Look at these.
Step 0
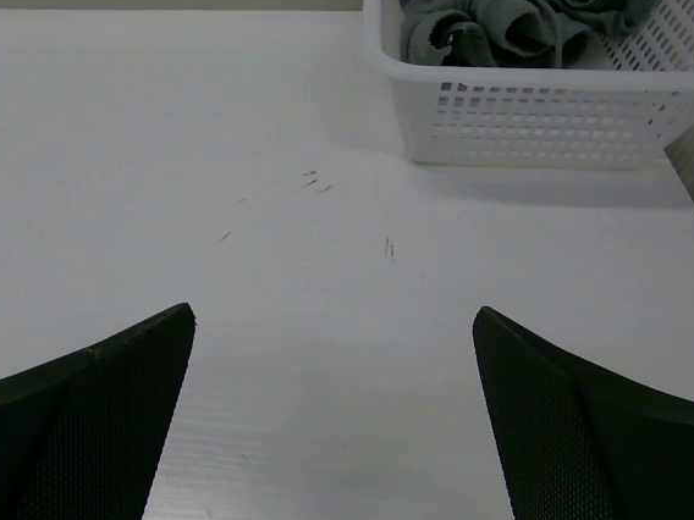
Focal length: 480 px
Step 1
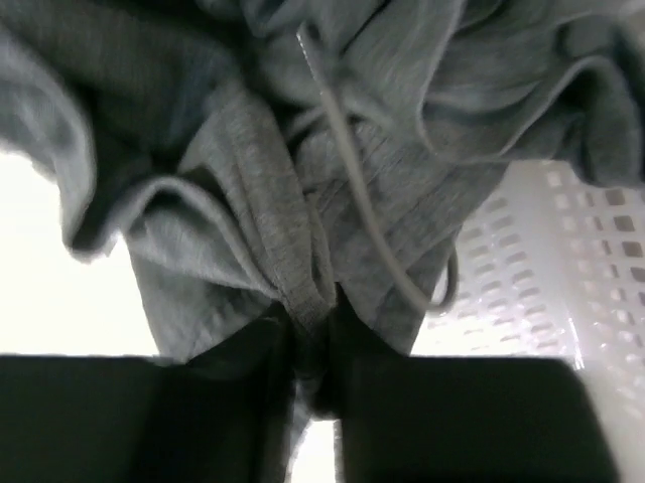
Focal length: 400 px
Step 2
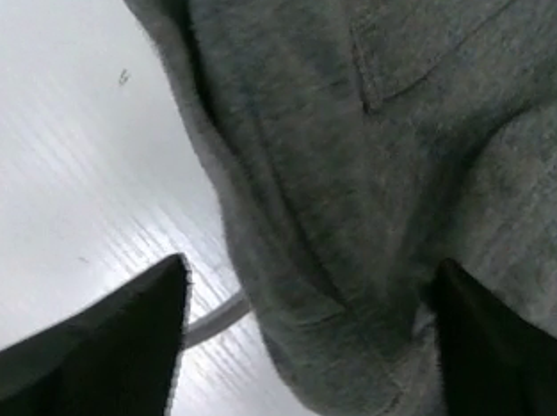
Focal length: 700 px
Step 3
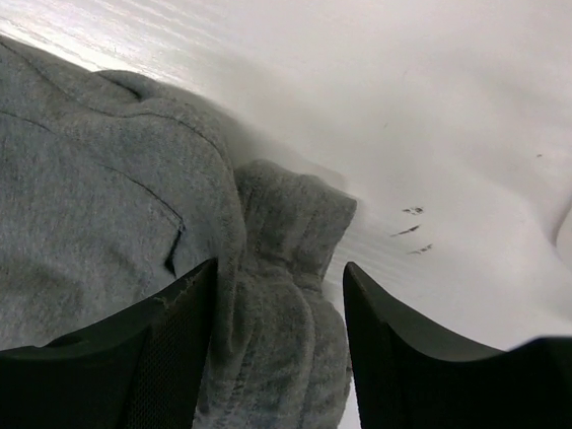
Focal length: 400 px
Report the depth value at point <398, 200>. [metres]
0.208

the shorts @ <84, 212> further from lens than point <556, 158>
no

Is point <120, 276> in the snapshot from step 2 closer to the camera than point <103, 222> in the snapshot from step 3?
no

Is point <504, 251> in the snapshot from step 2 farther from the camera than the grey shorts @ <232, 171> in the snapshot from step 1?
yes

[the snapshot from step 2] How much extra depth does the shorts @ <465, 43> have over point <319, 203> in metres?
0.023

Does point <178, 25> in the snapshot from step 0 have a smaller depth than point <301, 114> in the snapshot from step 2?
no

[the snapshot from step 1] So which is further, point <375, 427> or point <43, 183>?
point <43, 183>

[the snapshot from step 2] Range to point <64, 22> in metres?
0.204

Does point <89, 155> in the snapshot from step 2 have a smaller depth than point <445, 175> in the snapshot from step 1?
no

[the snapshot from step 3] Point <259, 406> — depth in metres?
0.166

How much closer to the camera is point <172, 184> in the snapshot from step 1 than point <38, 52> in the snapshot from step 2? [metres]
0.071

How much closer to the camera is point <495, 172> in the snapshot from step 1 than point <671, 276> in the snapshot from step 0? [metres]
0.172

